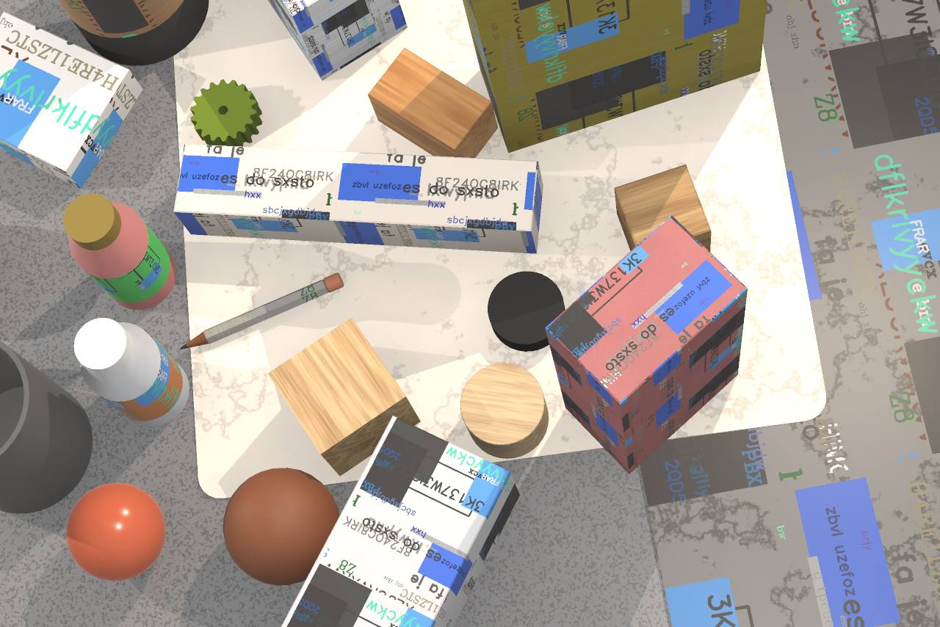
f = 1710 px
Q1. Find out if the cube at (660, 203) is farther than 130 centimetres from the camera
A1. Nope.

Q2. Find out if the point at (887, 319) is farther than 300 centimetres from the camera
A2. Nope.

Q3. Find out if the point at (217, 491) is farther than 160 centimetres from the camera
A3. Nope.

